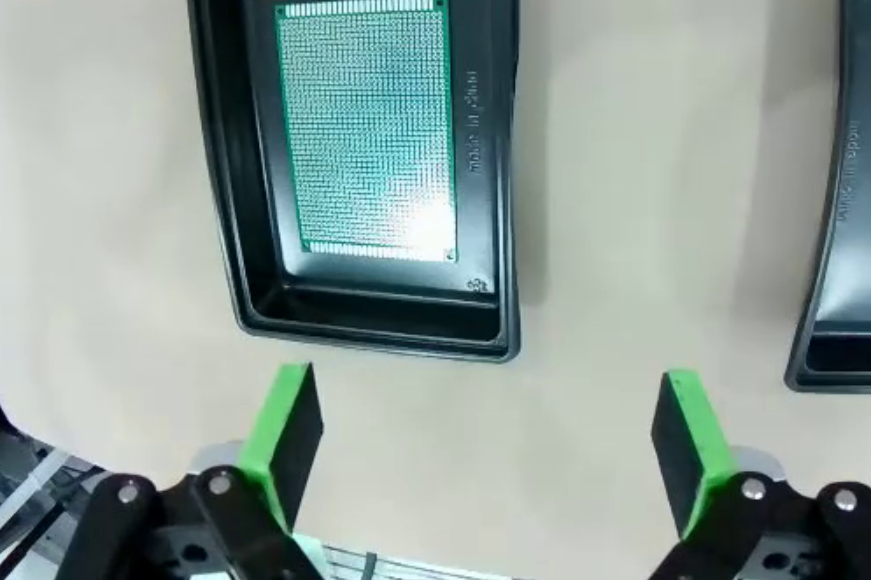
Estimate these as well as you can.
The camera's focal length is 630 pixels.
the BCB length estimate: 118 millimeters
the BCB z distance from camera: 273 millimeters
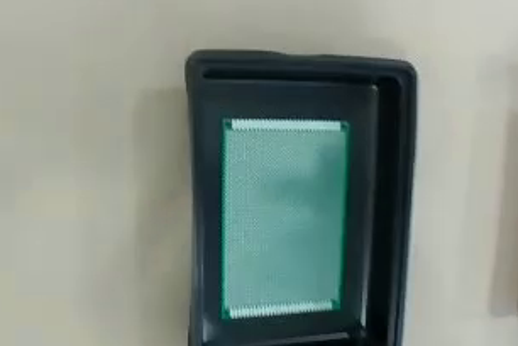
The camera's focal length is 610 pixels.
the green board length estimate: 122 millimeters
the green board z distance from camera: 370 millimeters
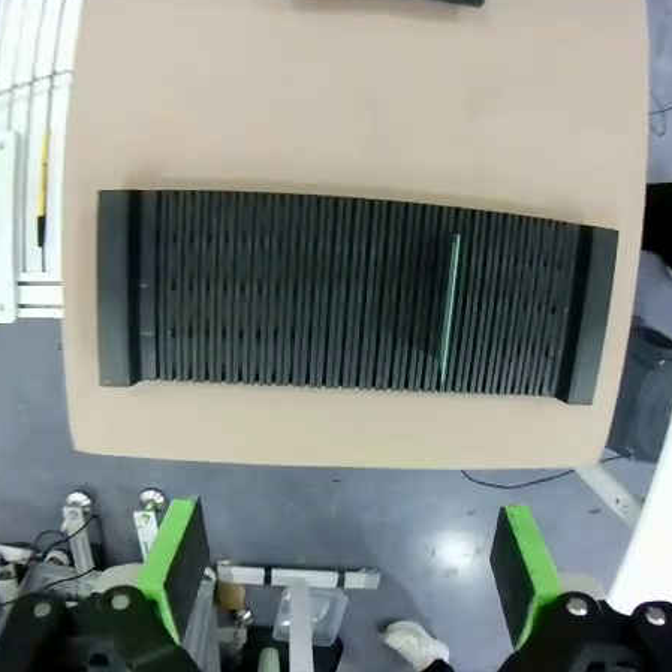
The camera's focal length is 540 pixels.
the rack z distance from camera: 477 millimeters
